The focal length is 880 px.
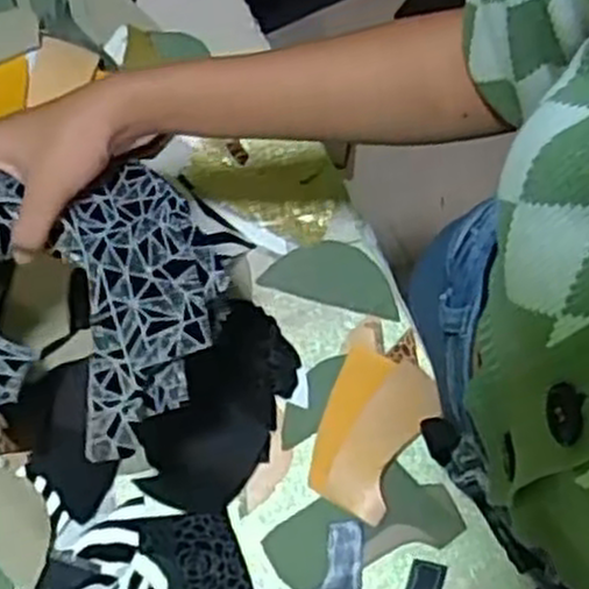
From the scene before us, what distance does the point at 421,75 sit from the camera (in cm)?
47.2

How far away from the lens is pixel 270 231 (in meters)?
0.719

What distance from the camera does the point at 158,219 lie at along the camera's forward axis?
0.519 metres

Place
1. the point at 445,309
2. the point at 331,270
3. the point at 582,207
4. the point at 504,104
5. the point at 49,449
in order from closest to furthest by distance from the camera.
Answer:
1. the point at 582,207
2. the point at 504,104
3. the point at 445,309
4. the point at 49,449
5. the point at 331,270

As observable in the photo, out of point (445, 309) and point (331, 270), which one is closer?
point (445, 309)

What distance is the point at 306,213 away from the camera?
72.3cm

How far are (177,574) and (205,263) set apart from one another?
10.00 inches

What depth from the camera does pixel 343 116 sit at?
19.24 inches

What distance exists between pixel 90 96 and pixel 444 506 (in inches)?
15.16

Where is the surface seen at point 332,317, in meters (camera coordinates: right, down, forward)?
(0.030, 0.018, 0.700)

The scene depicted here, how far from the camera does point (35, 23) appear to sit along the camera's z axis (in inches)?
29.24

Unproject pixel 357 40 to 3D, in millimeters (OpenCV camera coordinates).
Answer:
(35, -139, 477)

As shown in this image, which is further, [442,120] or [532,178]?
[442,120]

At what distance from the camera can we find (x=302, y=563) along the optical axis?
64.2 centimetres

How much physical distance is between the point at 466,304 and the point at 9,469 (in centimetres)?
36.6

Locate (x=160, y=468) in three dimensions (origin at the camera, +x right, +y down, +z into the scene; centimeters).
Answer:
(-9.7, 12.6, 64.7)

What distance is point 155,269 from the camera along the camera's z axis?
0.504 meters

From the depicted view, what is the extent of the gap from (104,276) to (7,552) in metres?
0.256

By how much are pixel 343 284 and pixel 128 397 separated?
0.866 ft

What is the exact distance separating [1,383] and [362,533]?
10.87 inches

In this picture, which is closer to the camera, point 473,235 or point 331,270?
point 473,235

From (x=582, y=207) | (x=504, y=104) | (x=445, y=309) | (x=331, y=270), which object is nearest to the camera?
(x=582, y=207)

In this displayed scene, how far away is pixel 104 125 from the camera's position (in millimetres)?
477
